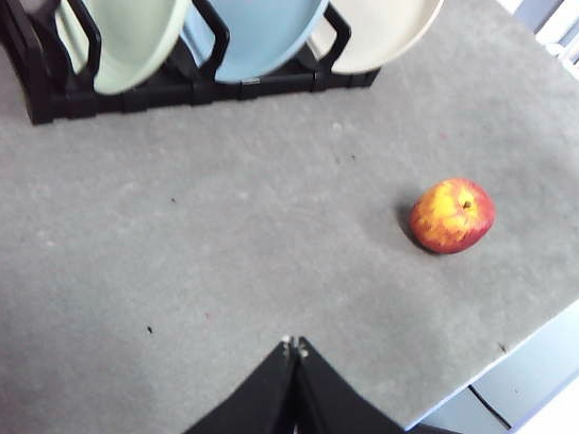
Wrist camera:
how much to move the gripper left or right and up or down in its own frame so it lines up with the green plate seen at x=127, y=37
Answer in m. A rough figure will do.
Left 0.14 m / up 0.10 m

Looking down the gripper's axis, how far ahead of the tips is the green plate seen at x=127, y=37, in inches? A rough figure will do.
14 in

